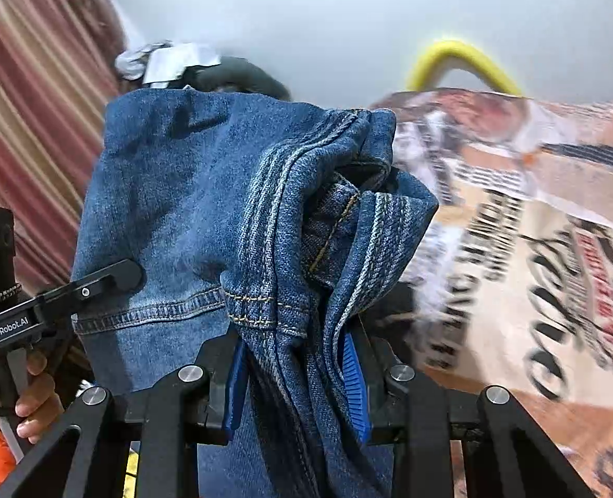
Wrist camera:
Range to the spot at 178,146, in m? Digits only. 0.161
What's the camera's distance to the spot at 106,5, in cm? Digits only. 124.1
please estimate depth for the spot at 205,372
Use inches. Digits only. 3.0
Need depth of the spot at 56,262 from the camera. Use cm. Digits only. 129.4
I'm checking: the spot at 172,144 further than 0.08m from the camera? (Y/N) Y.
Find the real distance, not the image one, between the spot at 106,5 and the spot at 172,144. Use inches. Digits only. 82.9
